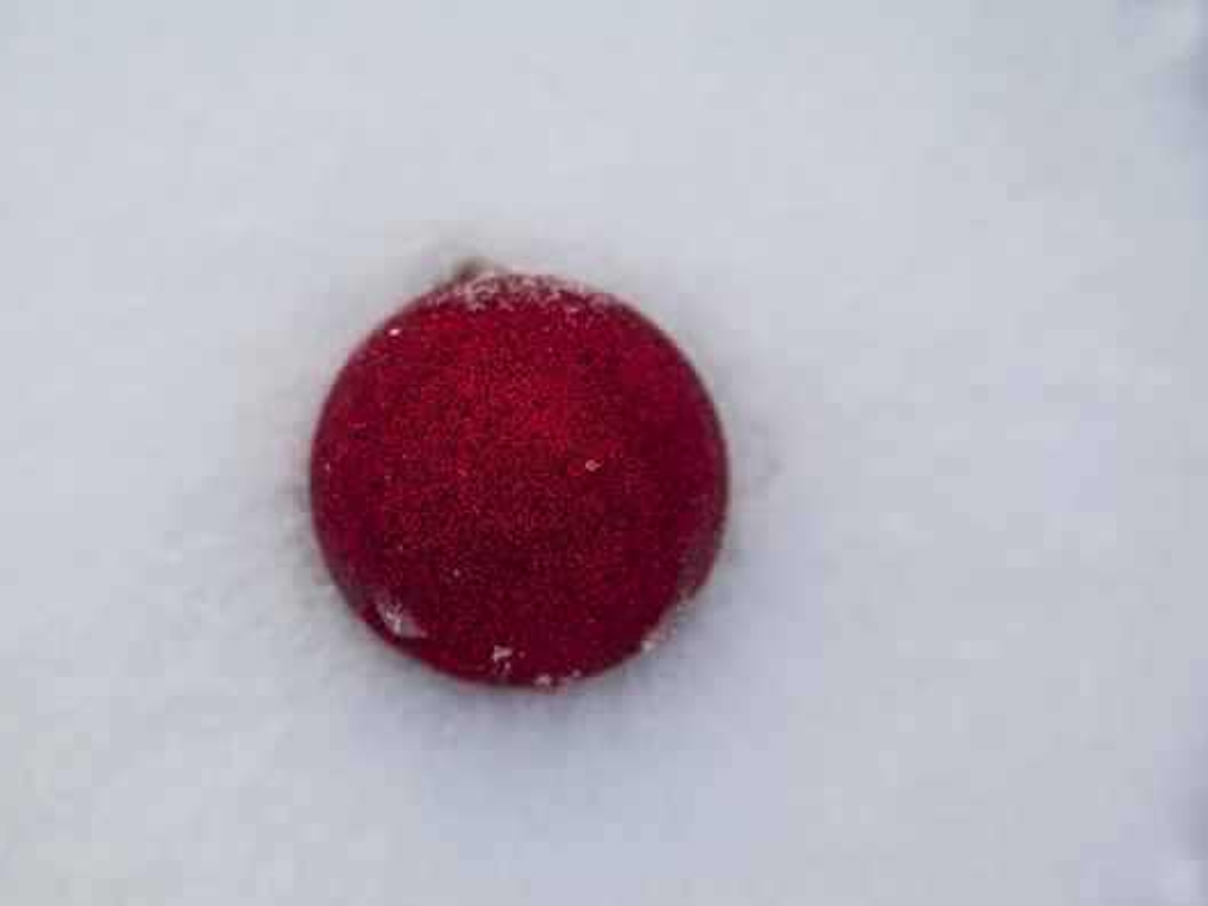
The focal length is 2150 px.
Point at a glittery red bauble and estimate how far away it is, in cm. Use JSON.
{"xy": [518, 479], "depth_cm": 30.1}
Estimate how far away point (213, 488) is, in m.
0.342
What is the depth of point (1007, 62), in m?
0.346
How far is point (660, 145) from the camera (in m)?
0.347
